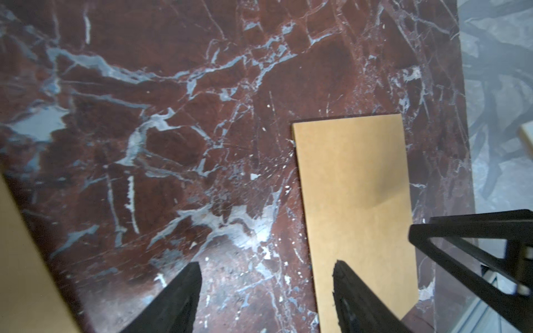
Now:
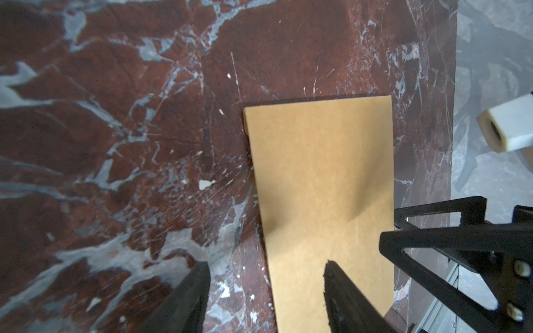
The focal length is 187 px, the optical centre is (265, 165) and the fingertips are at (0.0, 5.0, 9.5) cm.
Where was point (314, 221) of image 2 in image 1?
[340, 206]
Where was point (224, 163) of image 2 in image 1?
[266, 163]
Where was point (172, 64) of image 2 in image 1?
[236, 102]
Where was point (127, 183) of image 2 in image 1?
[212, 172]
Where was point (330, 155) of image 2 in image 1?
[352, 157]
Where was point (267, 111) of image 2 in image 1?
[306, 126]
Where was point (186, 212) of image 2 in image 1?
[243, 194]
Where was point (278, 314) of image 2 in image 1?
[315, 274]
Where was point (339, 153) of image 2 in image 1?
[358, 156]
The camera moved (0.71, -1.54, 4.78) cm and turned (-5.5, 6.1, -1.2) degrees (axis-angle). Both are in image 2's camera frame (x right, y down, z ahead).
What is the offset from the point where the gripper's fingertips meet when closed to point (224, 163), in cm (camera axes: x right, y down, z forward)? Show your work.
In image 1: (266, 163)
Lens distortion: small
Corrected for the turn = (266, 163) rotated by (5.5, -6.1, 1.2) degrees = (246, 145)
Disparity in x = 246 − 224 = 22 px
Pixels from centre = 246 − 265 = -19 px
Depth = (focal length × move right − pixels from centre × move ahead) ÷ disparity = (187 × 0.71 − (-19) × 4.78) ÷ 22 = (132.77 − (-90.82)) ÷ 22 = 223.59 ÷ 22 = 10.2 cm
Right of the camera = (x − centre x) × depth ÷ focal length = (224 − 265) × 10.2 ÷ 187 = -2.2 cm
Down from the camera = (y − centre y) × depth ÷ focal length = (163 − 165) × 10.2 ÷ 187 = -0.1 cm
Offset = (right, down, depth) − fingertips = (-2.2, -0.1, 10.2) − (0.0, 5.0, 9.5) = (-2.2, -5.1, 0.7) cm
Between the fingers? no
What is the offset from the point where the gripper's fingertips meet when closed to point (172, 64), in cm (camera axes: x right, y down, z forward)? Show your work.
In image 1: (236, 102)
Lens distortion: small
Corrected for the turn = (236, 102) rotated by (5.5, -6.1, 1.2) degrees = (215, 79)
Disparity in x = 215 − 172 = 43 px
Pixels from centre = 215 − 265 = -50 px
Depth = (focal length × move right − pixels from centre × move ahead) ÷ disparity = (187 × 0.71 − (-50) × 4.78) ÷ 43 = (132.77 − (-239)) ÷ 43 = 371.77 ÷ 43 = 8.6 cm
Right of the camera ≈ -4.3 cm
Down from the camera ≈ -4.4 cm
Offset = (right, down, depth) − fingertips = (-4.3, -4.4, 8.6) − (0.0, 5.0, 9.5) = (-4.3, -9.4, -0.9) cm
Between the fingers? no
